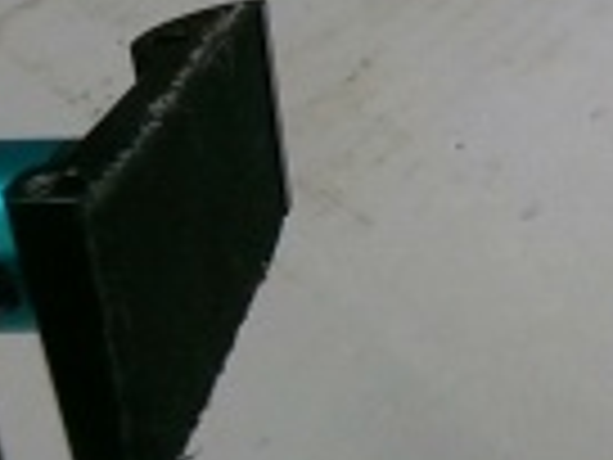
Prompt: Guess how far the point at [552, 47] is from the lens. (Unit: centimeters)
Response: 27.7 centimeters.

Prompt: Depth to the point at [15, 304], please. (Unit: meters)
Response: 0.088 meters.

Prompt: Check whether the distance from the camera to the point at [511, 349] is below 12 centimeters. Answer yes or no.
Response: No.

